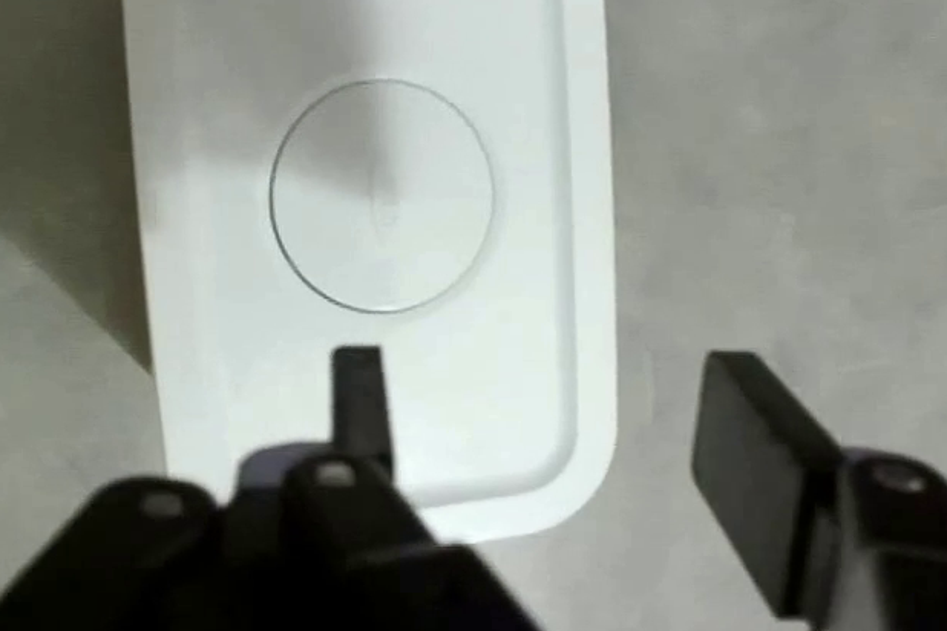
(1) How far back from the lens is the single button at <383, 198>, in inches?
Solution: Estimated at 9.5 in.
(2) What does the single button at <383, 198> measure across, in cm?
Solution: 4.9 cm, roughly.
